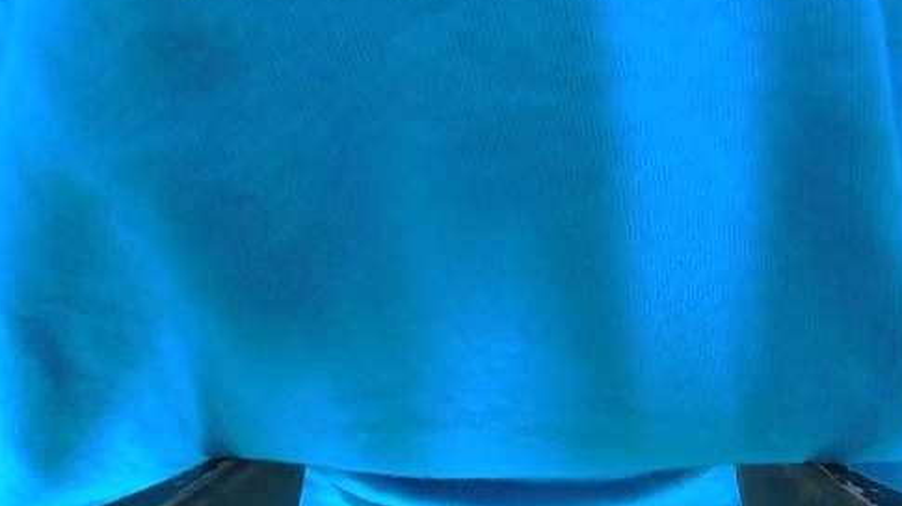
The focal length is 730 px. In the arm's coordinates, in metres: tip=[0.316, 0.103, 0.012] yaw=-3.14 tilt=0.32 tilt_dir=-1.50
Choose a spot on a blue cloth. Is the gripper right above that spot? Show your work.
Blue cloth: pixel (517, 209)
Going straight down, the gripper lands at: (517, 434)
Gap right in the image ≈ 0.000 m
Gap up in the image ≈ 0.052 m
Image right, in the arm's axes = (cos(yaw), sin(yaw)) = (cos(-3.14), sin(-3.14)) = (-1.000, -0.002)
Image up, in the arm's axes = (-sin(yaw), cos(yaw)) = (0.002, -1.000)
Move = gap right × image right + gap up × image up = 0.000 × (-1.000, -0.002) + 0.052 × (0.002, -1.000) = (0.000, -0.052) m
New position = tip + move = (0.316, 0.103) + (0.000, -0.052) = (0.316, 0.051) m
Distance to move = √(0.000² + (-0.052)²) = 0.052 m
Lined up (within 0.02 m)? 0.052 ≥ 0.02, so no
